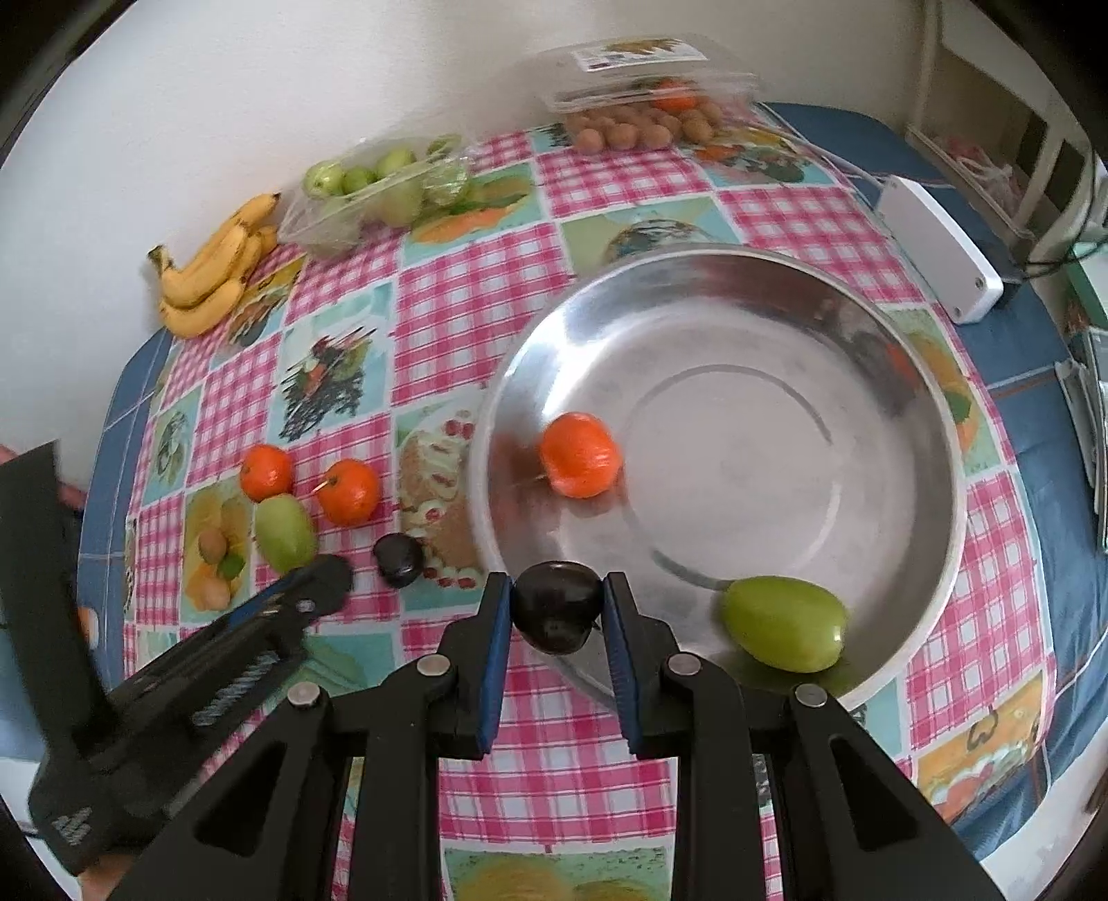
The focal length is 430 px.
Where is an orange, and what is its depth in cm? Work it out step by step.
Location: (579, 455)
Edge pixels: (560, 416), (599, 493)
Size in pixels = sqrt((599 - 560)**2 + (493 - 416)**2) = 86 px
Real size ~ 3.6 cm
Depth = focal length * real size / size in pixels = 430 * 3.6 / 86 = 18.0 cm
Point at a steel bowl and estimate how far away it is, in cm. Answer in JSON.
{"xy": [787, 436], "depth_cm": 18.3}
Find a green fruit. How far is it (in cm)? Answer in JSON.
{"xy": [790, 624], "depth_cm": 13.1}
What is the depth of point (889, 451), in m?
0.162
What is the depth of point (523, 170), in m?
0.301
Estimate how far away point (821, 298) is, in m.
0.175
